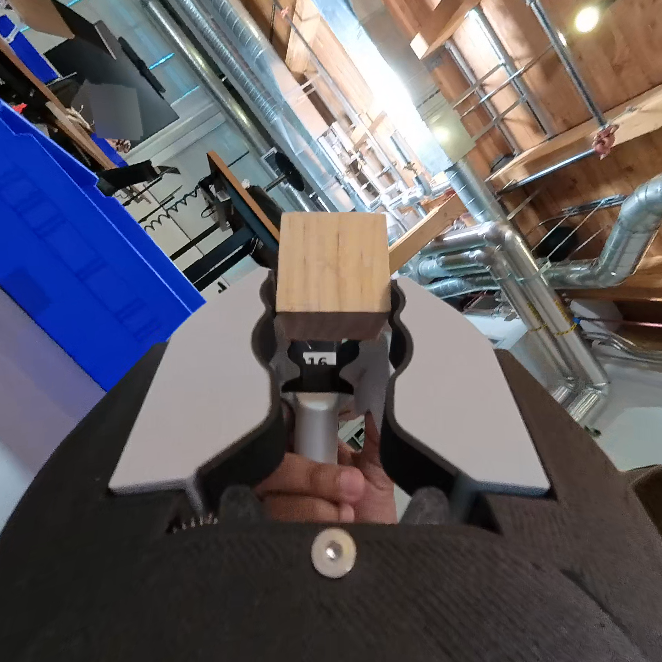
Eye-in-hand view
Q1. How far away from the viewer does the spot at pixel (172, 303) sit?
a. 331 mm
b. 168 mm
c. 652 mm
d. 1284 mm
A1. a. 331 mm

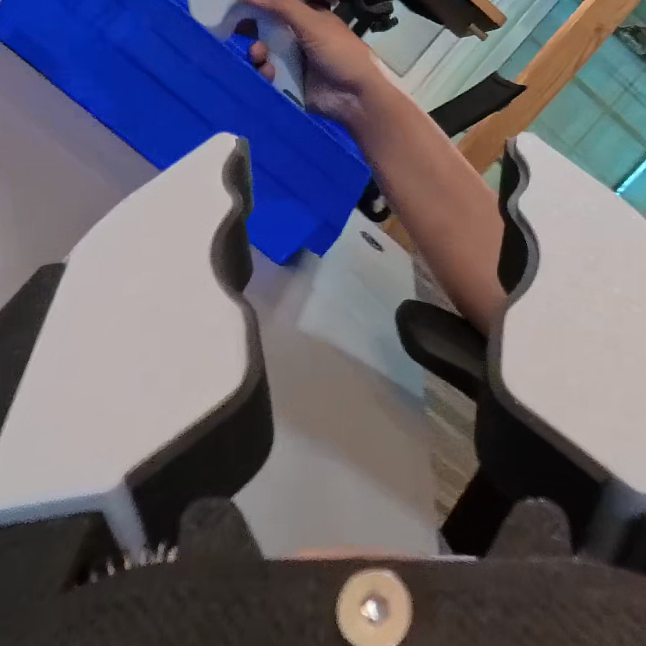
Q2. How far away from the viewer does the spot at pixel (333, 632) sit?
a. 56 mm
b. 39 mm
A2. a. 56 mm

